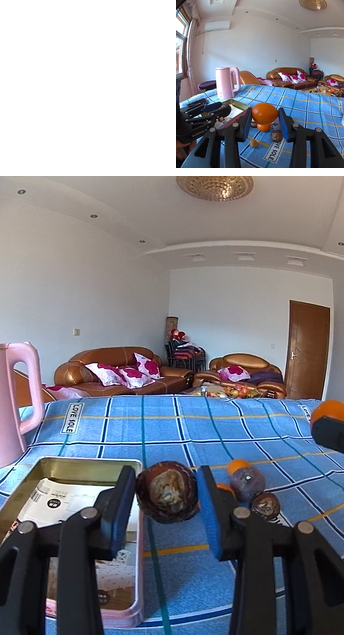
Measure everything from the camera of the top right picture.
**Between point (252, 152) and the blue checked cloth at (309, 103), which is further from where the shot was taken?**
the blue checked cloth at (309, 103)

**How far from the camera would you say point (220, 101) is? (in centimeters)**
46.7 cm

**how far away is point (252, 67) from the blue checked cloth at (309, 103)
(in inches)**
91.9 in

